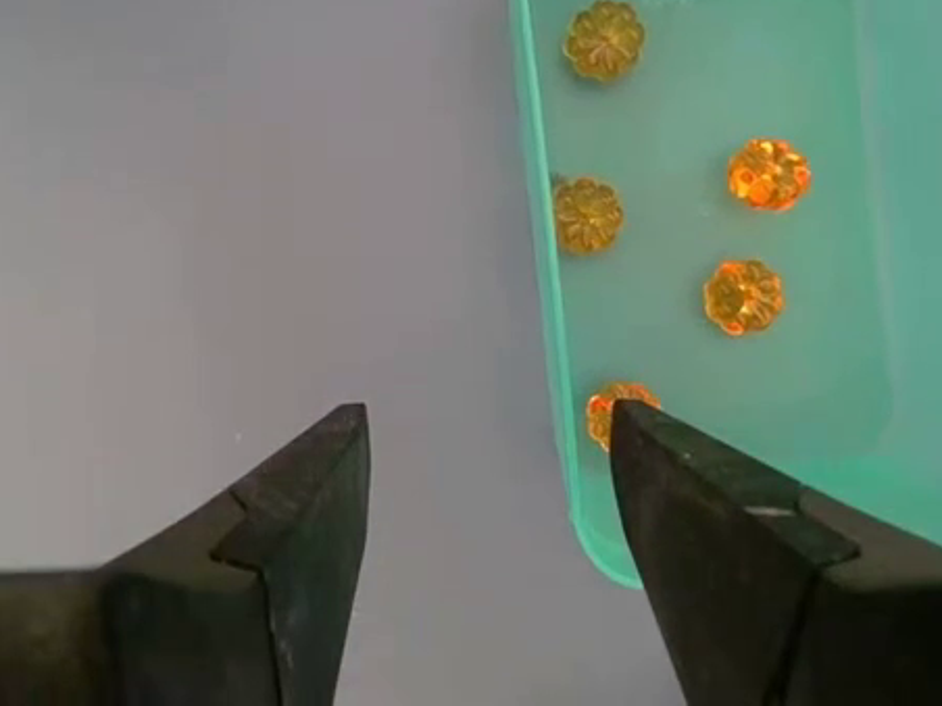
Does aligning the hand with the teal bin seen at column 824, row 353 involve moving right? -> Yes.
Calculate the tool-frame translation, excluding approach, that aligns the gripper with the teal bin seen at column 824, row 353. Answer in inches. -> right 4.5, down 1.0
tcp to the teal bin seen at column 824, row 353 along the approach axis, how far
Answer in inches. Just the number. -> 3.9
